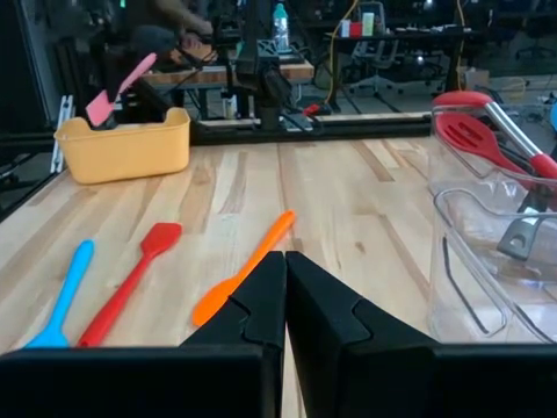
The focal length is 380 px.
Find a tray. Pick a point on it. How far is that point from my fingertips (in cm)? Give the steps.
Where the fingertips would meet: pixel (292, 273), depth ~ 10.9 cm
Tray: pixel (124, 151), depth ~ 57.7 cm
Ahead = object depth - fingertip depth = 57.7 - 10.9 = 46.8 cm
Right of the fingertips ~ -21.2 cm
Down from the fingertips ~ -10.8 cm
Total distance = sqrt(ahead**2 + right**2 + down**2) = sqrt(46.8**2 + (-21.2)**2 + (-10.8)**2) = 52.5 cm
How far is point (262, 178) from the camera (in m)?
0.59
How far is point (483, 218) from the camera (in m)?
0.33
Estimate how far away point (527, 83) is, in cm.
389.5
